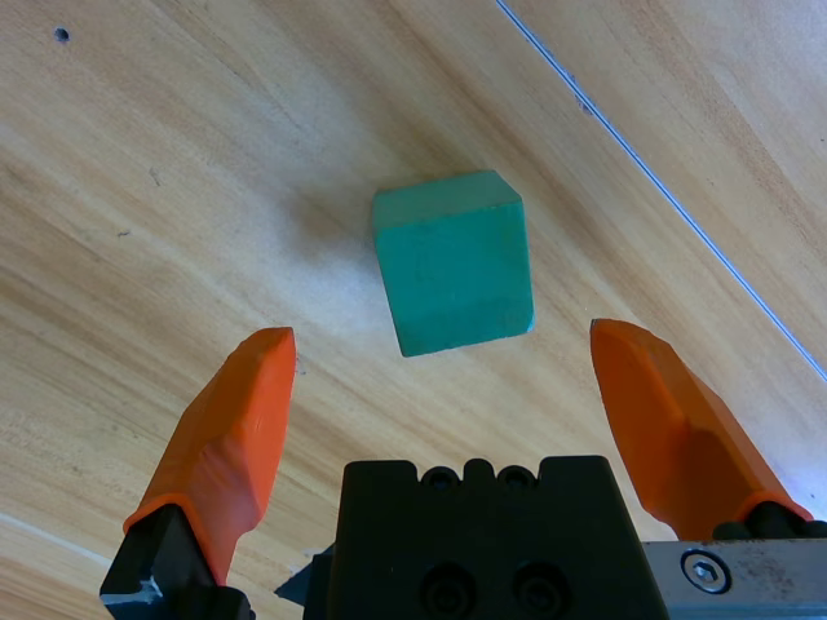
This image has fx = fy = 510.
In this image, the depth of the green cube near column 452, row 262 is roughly 5.4 in.
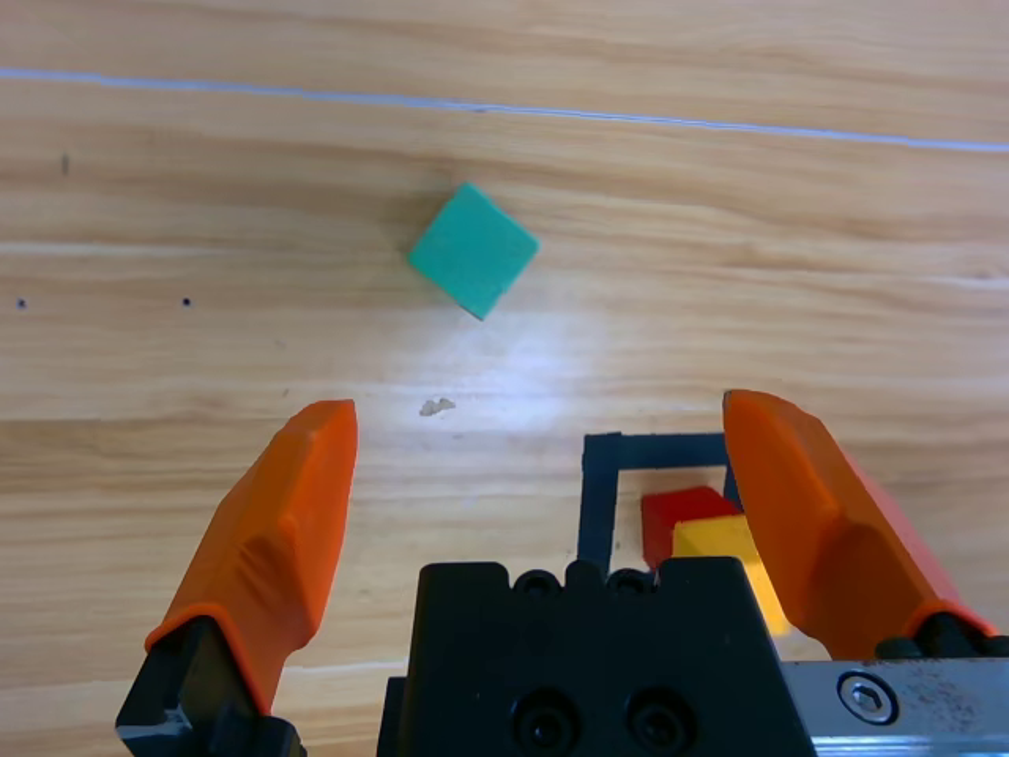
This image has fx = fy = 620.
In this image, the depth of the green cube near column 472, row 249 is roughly 9.8 in.
